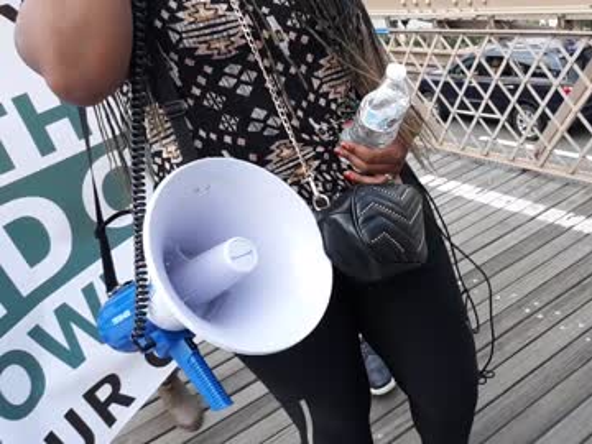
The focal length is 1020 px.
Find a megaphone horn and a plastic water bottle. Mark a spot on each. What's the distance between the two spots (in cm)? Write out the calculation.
Megaphone horn: at (227, 267), depth ≈ 154.0 cm
Plastic water bottle: at (382, 111), depth ≈ 161.2 cm
Offset across the image ≈ 33.6 cm
Depth offset = 161.2 - 154.0 = 7.2 cm
Distance = sqrt(offset across the image^2 + depth offset^2) = sqrt(33.6^2 + 7.2^2) = 34.4 cm
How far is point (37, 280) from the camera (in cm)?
231.3
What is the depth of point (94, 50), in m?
1.498
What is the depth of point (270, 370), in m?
1.724
